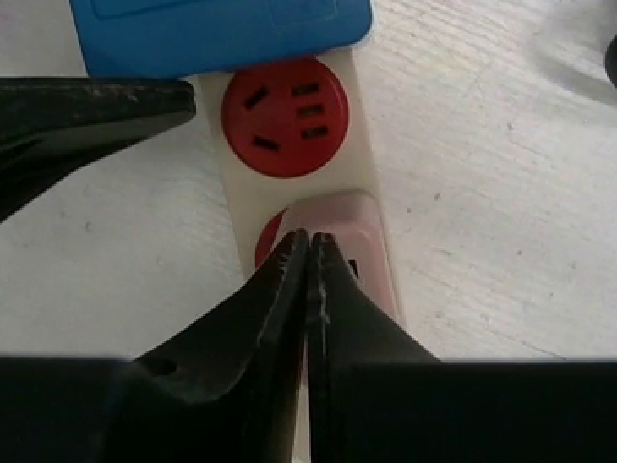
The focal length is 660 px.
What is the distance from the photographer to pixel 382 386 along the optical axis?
34 millimetres

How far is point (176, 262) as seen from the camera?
236 mm

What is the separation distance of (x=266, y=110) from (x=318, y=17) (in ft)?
0.213

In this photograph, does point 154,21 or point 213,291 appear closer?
point 154,21

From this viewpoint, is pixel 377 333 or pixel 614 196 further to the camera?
pixel 614 196

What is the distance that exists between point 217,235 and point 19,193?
9.5 centimetres

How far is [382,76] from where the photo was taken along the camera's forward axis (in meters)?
0.215

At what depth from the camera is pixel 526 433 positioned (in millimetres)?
32

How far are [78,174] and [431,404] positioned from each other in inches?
8.54

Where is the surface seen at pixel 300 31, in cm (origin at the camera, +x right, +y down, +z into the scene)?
(-0.2, -3.9, 12.6)

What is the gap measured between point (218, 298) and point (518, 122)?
0.120 m

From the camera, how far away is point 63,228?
0.774ft

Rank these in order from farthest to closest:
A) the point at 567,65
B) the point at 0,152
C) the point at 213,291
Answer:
the point at 213,291 > the point at 567,65 > the point at 0,152

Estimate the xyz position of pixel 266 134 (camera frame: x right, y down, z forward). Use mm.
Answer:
(-12, -28, 190)

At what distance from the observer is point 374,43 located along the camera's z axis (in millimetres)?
213

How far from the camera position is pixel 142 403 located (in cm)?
3.7

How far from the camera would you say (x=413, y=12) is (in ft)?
0.688

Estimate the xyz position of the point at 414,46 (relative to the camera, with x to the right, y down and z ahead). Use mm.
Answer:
(35, -61, 212)

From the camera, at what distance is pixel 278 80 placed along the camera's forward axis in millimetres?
186

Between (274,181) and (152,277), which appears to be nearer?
(274,181)

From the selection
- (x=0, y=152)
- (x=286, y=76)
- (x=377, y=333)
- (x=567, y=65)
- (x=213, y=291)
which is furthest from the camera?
(x=213, y=291)

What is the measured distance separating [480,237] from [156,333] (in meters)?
0.120

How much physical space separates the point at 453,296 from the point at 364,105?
74 mm
